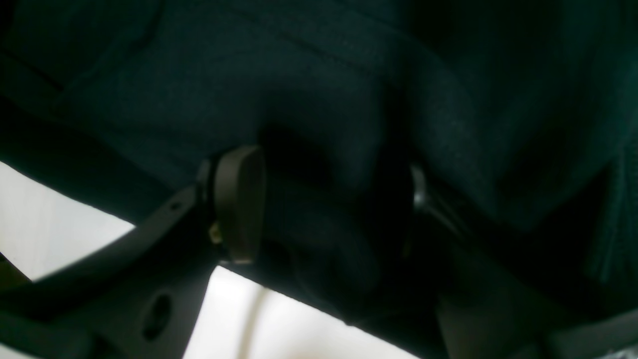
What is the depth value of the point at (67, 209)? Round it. 22 cm.
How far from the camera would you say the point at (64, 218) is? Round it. 22 cm.
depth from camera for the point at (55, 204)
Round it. 22 cm.
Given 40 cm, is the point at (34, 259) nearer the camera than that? Yes.
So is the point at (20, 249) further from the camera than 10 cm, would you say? Yes.
